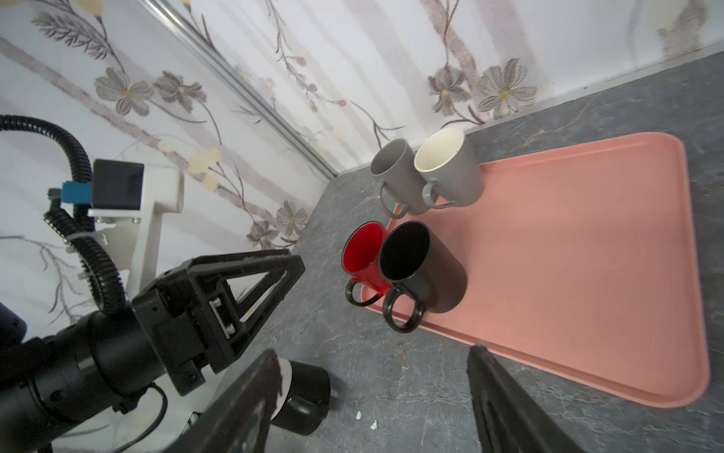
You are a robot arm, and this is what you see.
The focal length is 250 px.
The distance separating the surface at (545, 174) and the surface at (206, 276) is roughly 410 millimetres.
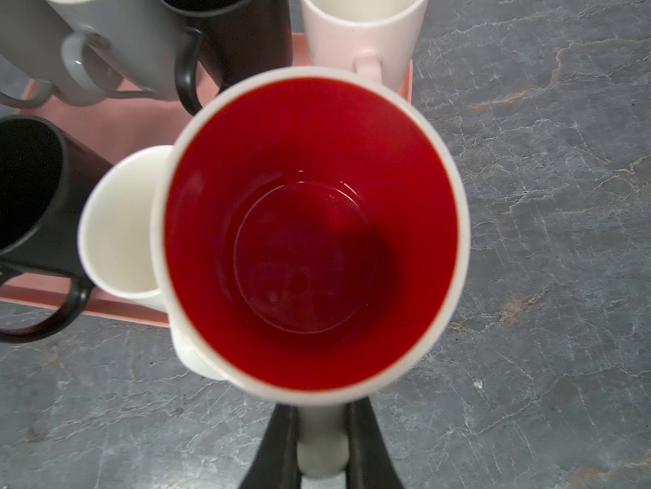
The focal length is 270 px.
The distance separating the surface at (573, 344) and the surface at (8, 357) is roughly 434 millimetres.
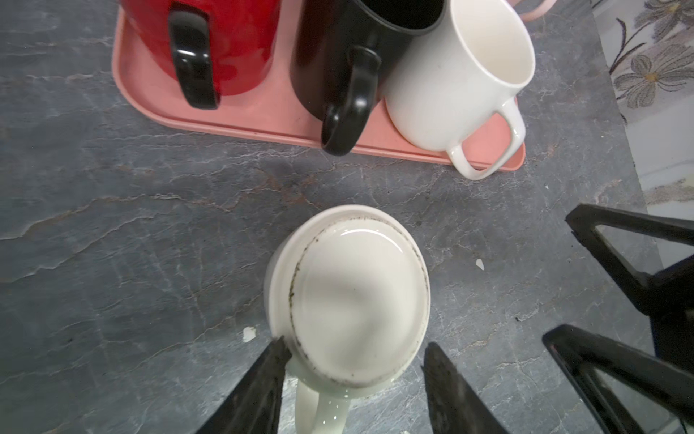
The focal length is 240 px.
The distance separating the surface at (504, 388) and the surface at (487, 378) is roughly 24 millimetres.
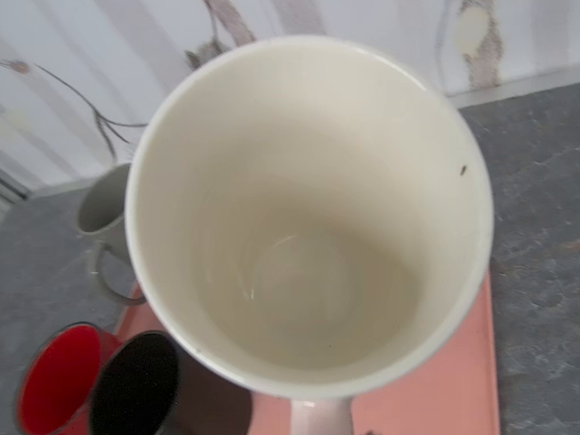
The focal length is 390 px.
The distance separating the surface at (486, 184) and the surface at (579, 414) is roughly 242 millimetres.
